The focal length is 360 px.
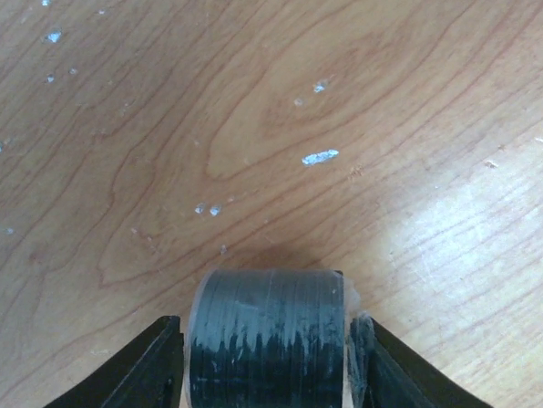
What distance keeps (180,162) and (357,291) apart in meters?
0.066

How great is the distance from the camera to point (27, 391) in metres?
0.124

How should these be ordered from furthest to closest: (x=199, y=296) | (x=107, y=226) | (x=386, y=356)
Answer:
(x=107, y=226)
(x=199, y=296)
(x=386, y=356)

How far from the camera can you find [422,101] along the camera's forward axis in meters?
0.099

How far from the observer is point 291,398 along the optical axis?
7.9 centimetres

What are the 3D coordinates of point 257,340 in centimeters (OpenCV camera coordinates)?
(-0.3, 3.1, 8.2)

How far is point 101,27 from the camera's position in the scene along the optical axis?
10.5 centimetres

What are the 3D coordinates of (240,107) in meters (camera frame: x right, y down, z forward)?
(-0.009, -0.028, 0.104)

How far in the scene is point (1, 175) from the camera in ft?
0.377

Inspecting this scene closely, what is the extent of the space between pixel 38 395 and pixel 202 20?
0.139m

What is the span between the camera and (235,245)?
4.31 inches

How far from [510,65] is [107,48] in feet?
0.373

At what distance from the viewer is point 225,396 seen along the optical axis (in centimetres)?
8.1

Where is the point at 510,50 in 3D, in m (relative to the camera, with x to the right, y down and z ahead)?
(0.063, -0.040, 0.095)

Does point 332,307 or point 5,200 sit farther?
point 5,200

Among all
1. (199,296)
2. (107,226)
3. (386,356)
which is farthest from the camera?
(107,226)

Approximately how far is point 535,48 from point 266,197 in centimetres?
8.1

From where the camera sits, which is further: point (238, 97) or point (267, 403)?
point (238, 97)

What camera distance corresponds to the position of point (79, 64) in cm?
10.7

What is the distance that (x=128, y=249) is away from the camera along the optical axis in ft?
0.372

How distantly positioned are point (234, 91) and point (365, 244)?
59mm

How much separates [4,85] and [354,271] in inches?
4.91

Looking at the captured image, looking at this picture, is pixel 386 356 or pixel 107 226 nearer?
pixel 386 356
